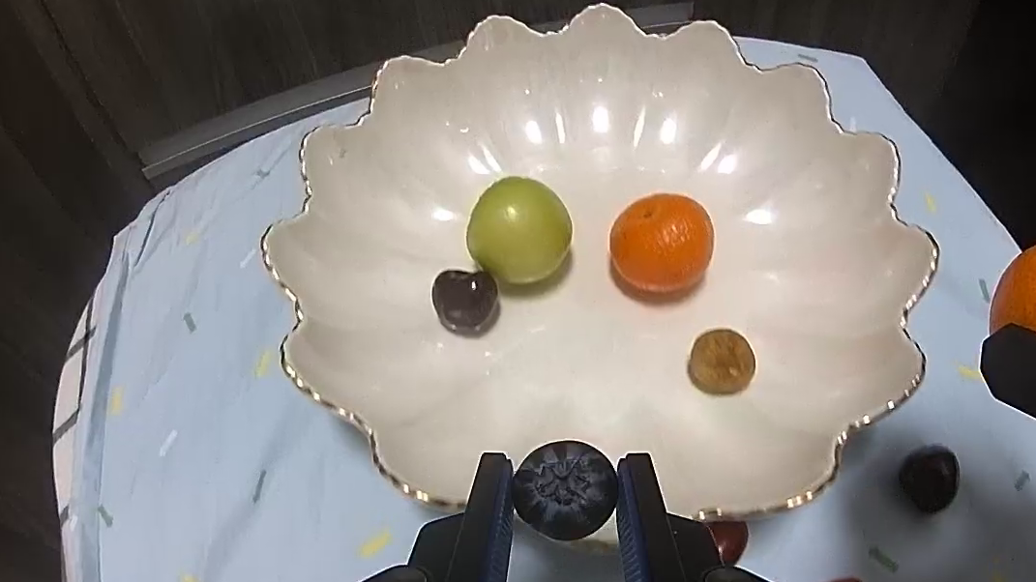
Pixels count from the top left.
<question>In the camera's view, should the gripper head left or right to get from the blueberry to the dark cherry near (930, 479)? Answer in JSON.</question>
<answer>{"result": "right"}</answer>
<question>If the dark cherry near (930, 479) gets towed away from the middle of the image, which side goes last, left or right? Answer in JSON.</question>
<answer>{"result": "left"}</answer>
<question>If a robot cleared objects in order of distance from the camera, nearest first, would the small mandarin near (661, 245) be cleared before the blueberry? Answer in JSON.</question>
<answer>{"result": "no"}</answer>
